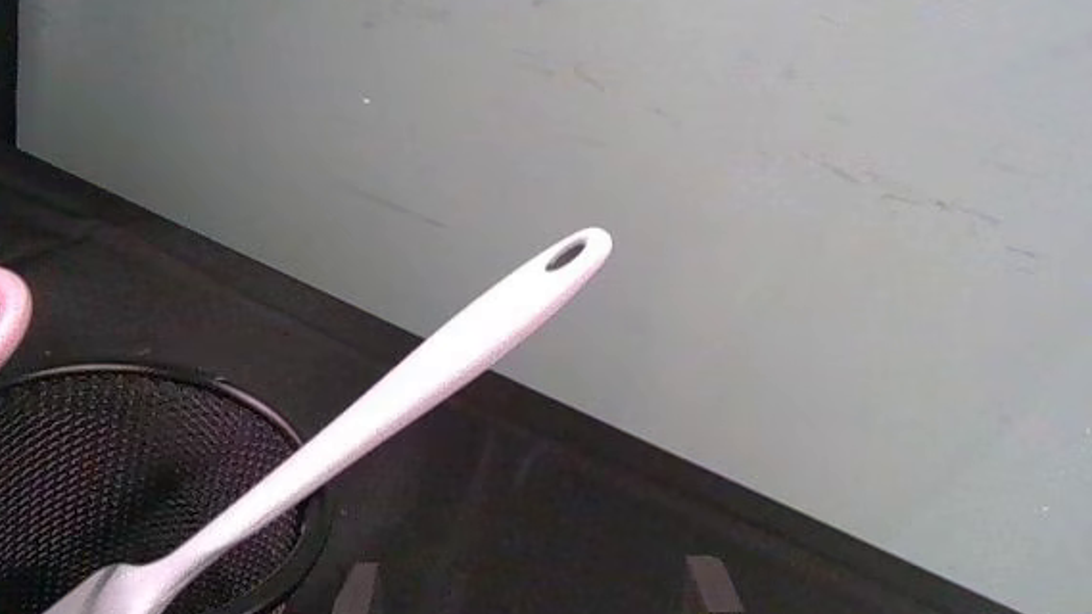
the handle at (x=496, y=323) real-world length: 0.13 m
